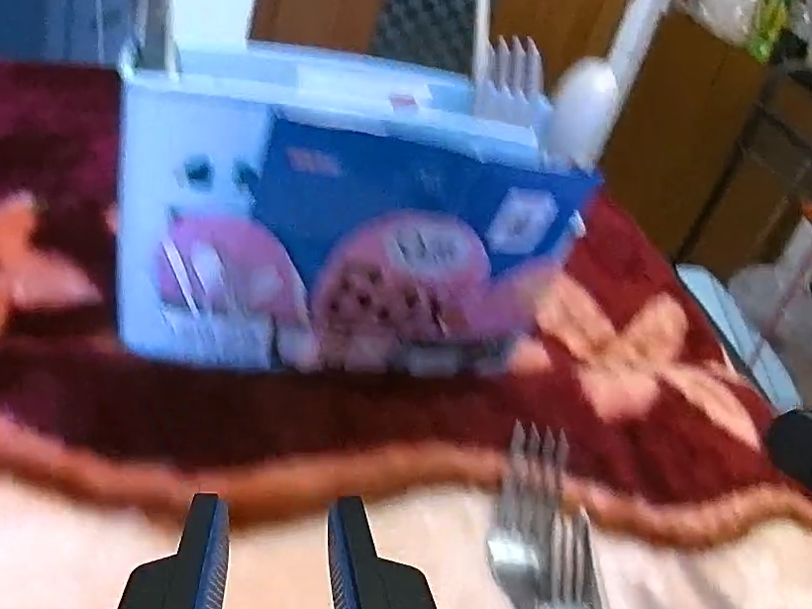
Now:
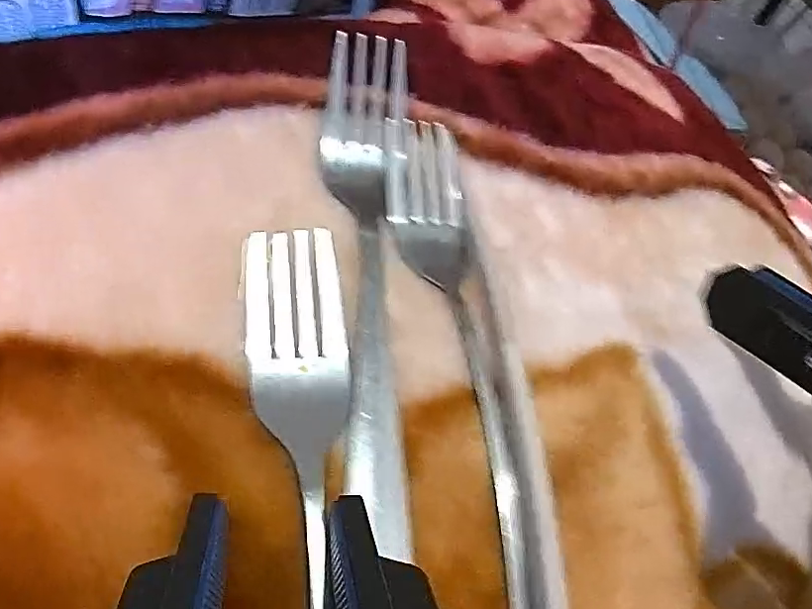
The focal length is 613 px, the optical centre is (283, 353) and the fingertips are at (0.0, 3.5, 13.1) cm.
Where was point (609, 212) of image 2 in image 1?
[699, 568]
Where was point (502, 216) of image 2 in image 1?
[621, 592]
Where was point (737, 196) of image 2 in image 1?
[797, 519]
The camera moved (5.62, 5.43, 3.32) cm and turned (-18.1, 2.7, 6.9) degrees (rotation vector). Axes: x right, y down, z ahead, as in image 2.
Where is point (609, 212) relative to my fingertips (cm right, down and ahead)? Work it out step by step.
Match in image 1: (699, 568)
Lens distortion: too large to triangulate
Depth by eye ≈ 19.8 cm
Right of the camera ≈ 12.0 cm
Down from the camera ≈ -5.2 cm
Offset = (right, down, depth) - fingertips = (12.0, -5.2, 19.8) - (0.0, 3.5, 13.1) = (12.0, -8.7, 6.7) cm
Between the fingers? no
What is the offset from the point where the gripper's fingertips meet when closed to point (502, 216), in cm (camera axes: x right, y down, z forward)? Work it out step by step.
Match in image 1: (621, 592)
Lens distortion: too large to triangulate
Depth by eye ≈ 18.5 cm
Right of the camera ≈ 7.1 cm
Down from the camera ≈ -4.4 cm
Offset = (right, down, depth) - fingertips = (7.1, -4.4, 18.5) - (0.0, 3.5, 13.1) = (7.1, -7.9, 5.4) cm
Between the fingers? no
